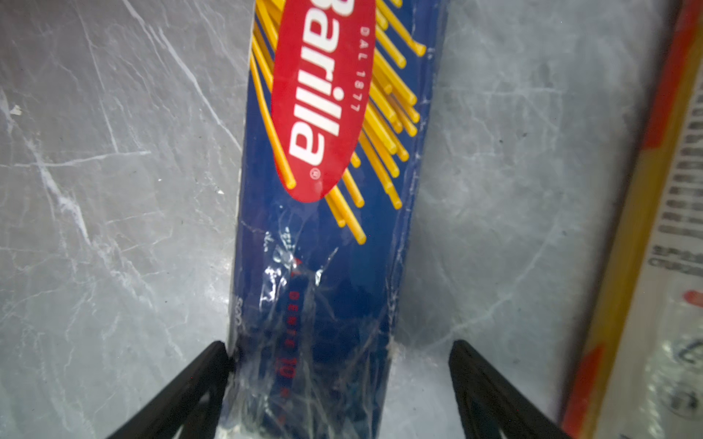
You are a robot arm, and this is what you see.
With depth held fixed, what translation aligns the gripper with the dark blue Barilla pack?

0.2cm left / 4.7cm up

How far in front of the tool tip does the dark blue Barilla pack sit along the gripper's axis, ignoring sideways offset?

0.9cm

